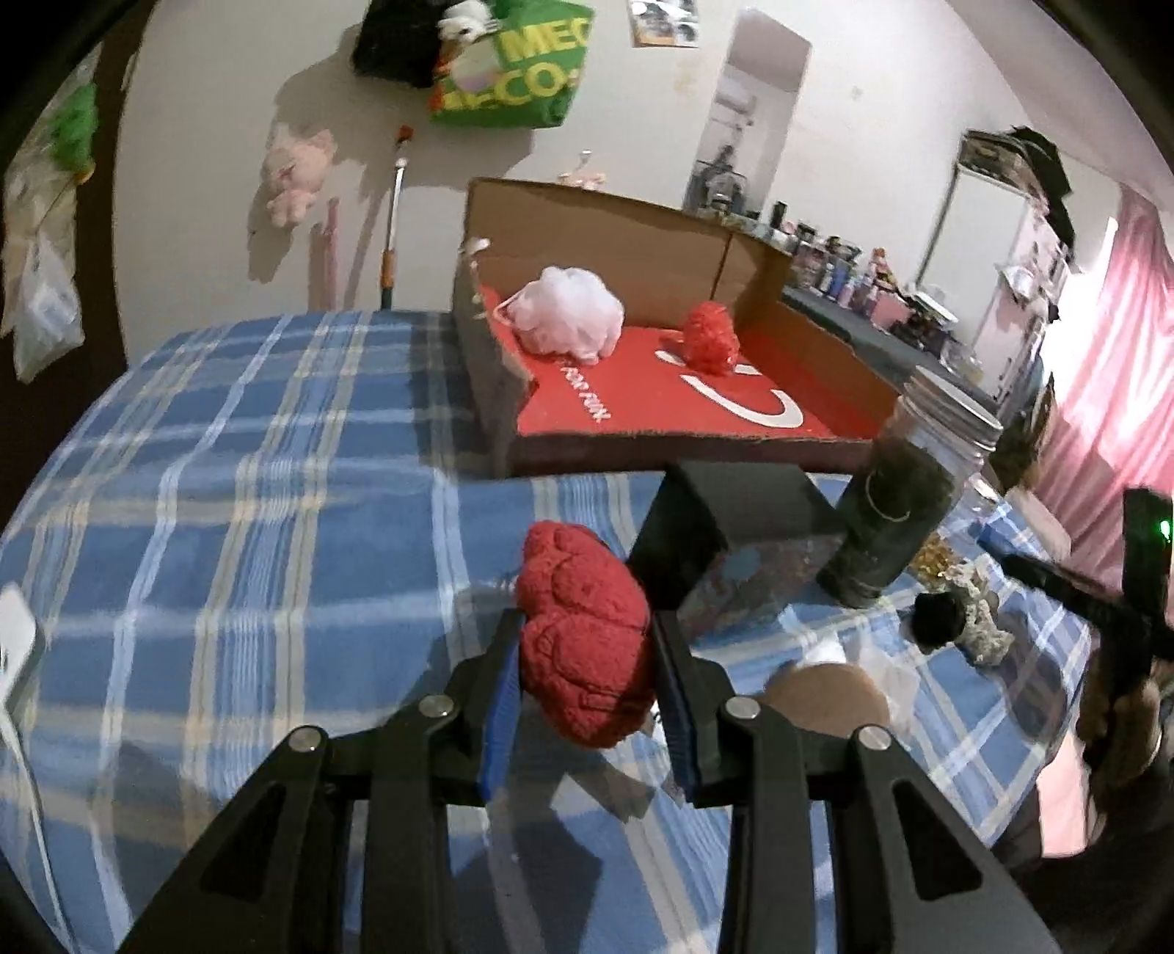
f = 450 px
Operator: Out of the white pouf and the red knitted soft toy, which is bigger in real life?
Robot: white pouf
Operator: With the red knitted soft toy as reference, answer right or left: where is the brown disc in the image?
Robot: right
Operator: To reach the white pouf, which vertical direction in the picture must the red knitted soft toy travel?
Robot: up
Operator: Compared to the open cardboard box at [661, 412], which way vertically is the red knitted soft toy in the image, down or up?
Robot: down
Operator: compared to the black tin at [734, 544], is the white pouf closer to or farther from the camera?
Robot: farther
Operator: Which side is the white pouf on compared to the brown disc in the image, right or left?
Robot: left
